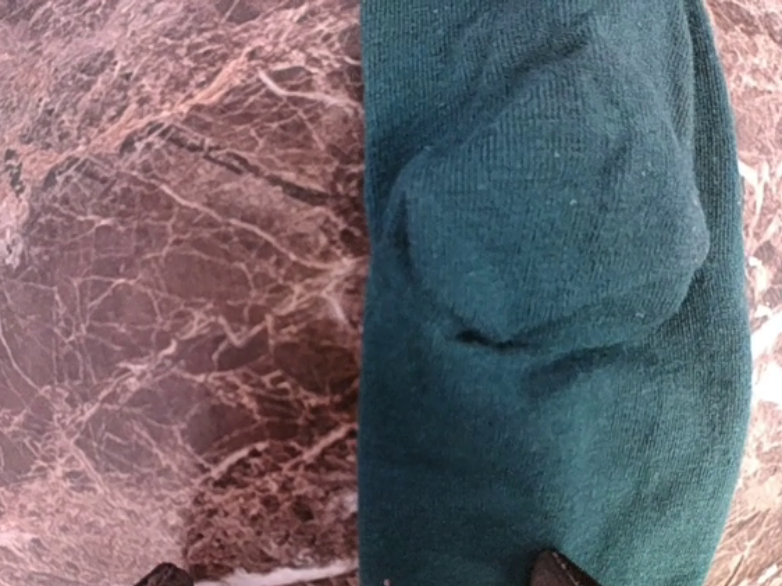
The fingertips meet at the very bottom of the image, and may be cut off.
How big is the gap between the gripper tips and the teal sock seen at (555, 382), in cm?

5.7 cm

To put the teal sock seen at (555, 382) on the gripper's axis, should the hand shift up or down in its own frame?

up

